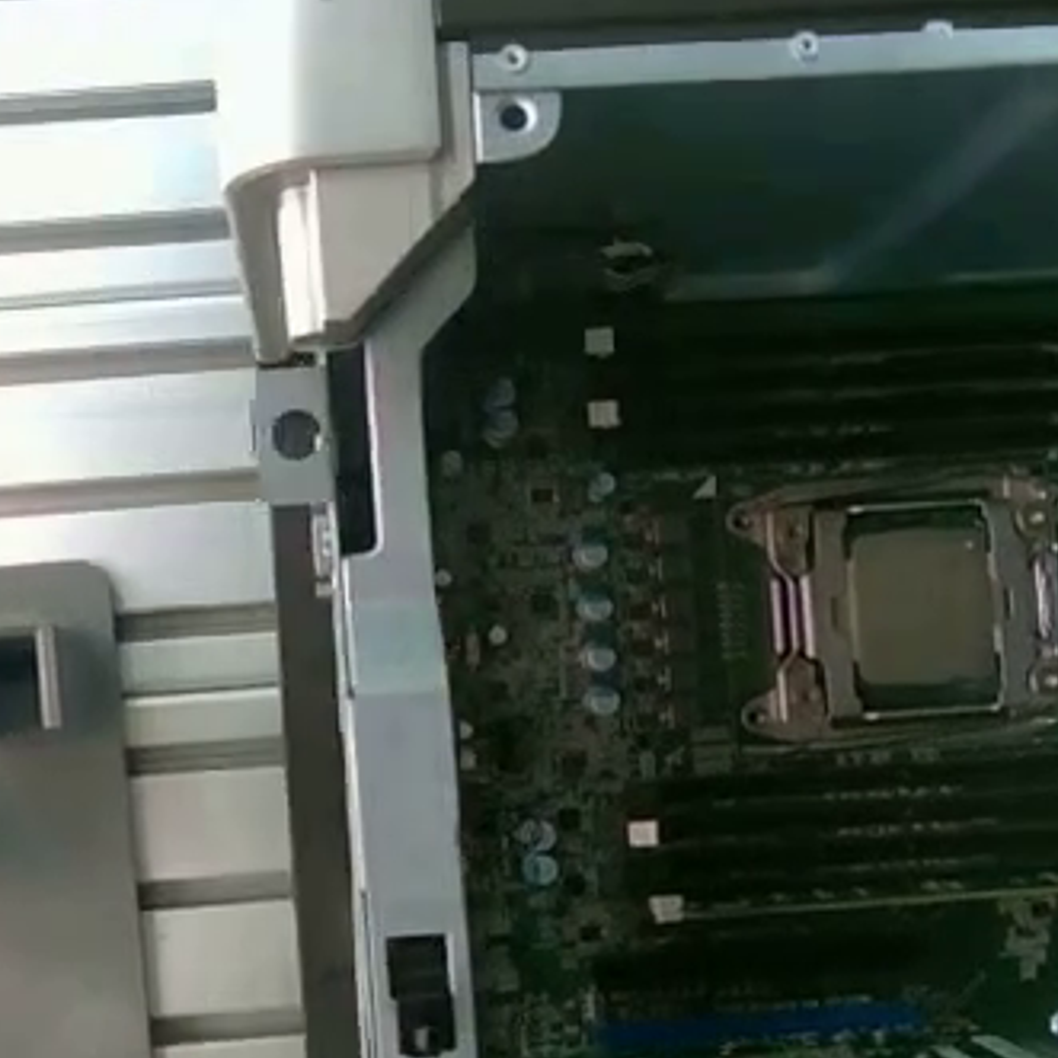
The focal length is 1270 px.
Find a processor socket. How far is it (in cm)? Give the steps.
Location: (915, 589)
Edge pixels: (903, 479), (920, 731)
Span in the image = √((920 - 903)² + (731 - 479)²) = 253 px
True span ≈ 7.2 cm
Distance = focal length · true span / span in the image = 1270 · 7.2 / 253 = 36.1 cm
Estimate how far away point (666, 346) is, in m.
0.362
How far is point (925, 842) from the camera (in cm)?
35.6
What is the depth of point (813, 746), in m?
0.354
